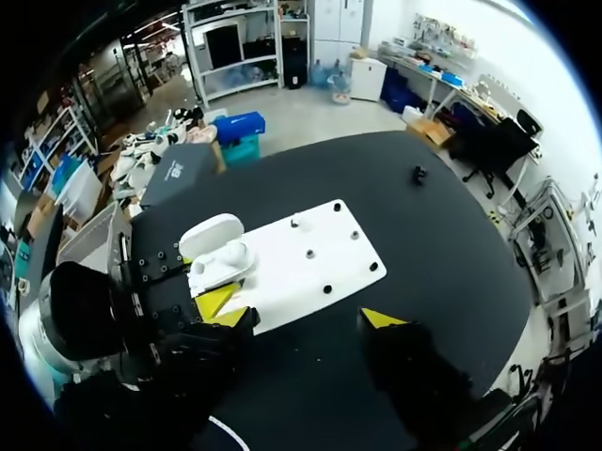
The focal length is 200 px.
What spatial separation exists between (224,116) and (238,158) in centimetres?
46.5

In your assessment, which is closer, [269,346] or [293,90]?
[269,346]

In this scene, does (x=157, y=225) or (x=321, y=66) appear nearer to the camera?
(x=157, y=225)

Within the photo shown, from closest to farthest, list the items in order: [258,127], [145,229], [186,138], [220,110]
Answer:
[145,229]
[186,138]
[258,127]
[220,110]

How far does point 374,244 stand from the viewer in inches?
12.64

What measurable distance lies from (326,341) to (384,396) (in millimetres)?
132

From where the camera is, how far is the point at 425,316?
26.2 cm

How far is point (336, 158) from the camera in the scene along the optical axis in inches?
16.77

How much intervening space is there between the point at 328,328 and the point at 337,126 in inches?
80.49

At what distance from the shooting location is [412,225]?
34.1 cm

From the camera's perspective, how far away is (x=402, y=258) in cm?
30.9

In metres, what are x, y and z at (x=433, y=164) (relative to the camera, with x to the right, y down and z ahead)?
(0.350, -0.195, 0.436)

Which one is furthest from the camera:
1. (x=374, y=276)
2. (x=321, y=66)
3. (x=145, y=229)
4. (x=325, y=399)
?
(x=321, y=66)

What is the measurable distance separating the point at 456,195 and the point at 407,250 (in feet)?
0.809

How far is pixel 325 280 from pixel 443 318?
0.723 ft

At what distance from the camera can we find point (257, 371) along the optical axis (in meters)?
0.225

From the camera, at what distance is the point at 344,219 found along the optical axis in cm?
33.5

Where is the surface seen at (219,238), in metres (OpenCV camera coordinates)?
(-0.057, 0.001, 0.124)

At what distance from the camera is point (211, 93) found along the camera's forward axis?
216.8 cm

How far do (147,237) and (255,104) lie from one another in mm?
2512

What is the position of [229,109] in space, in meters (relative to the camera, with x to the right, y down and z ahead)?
(-1.009, -1.681, 2.103)

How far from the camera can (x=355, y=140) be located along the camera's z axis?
1.531 ft

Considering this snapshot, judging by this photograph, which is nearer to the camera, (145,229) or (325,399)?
(325,399)
